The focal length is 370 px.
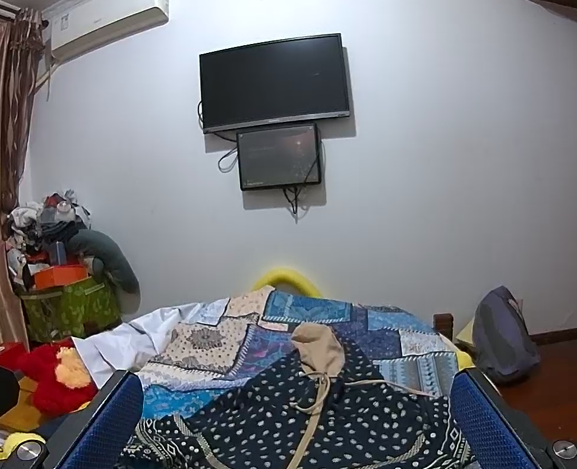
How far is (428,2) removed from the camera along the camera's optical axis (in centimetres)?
160.4

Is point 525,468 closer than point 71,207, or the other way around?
point 525,468

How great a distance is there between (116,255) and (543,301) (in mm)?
2435

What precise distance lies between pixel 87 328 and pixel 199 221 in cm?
85.5

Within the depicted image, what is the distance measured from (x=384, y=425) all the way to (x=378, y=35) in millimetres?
1807

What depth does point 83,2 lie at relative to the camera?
6.057 ft

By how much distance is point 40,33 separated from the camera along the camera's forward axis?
1.869m

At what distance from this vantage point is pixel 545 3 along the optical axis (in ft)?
4.804

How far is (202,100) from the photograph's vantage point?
179.3 centimetres

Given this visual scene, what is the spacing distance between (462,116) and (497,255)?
2.453 ft

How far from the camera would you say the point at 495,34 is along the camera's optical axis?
1.561 metres

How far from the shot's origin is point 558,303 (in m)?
1.660

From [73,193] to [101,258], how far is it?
51.6 cm

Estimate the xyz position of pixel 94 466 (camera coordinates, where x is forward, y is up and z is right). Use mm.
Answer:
(73, -61, -53)

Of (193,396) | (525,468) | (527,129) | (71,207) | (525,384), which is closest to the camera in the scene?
(525,468)

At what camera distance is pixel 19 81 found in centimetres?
180.6

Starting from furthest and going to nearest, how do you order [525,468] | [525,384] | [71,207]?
[71,207]
[525,384]
[525,468]

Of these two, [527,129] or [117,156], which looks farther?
[117,156]

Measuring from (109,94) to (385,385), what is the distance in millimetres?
2170

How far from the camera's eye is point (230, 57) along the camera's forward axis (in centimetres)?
174.7

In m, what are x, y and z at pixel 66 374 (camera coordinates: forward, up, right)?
(0.756, -0.344, -0.573)

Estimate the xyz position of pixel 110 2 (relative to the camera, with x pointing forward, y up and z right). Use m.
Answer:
(1.720, 1.451, -1.096)

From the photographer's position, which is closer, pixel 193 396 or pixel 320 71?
pixel 193 396
